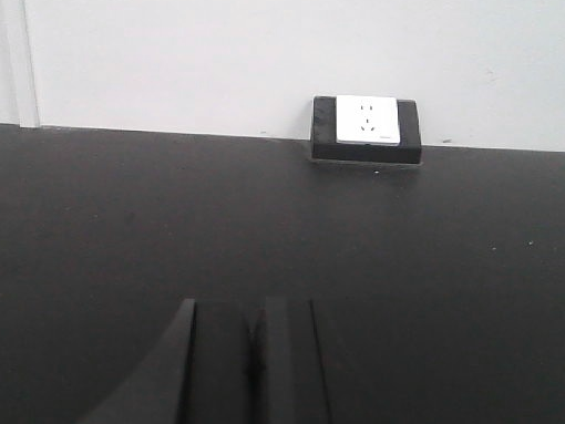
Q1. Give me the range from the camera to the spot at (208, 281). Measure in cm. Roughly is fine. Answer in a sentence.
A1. That's 46 centimeters.

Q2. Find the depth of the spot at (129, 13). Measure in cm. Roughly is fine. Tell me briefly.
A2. About 76 centimeters.

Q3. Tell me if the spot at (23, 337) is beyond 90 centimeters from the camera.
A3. No.

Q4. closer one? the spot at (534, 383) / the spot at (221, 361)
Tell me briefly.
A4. The spot at (221, 361).

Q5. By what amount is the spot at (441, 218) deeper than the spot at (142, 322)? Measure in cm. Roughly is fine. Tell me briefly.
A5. Around 20 centimeters deeper.

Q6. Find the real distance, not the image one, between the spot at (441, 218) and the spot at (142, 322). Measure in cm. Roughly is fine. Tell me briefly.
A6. Looks like 35 centimeters.

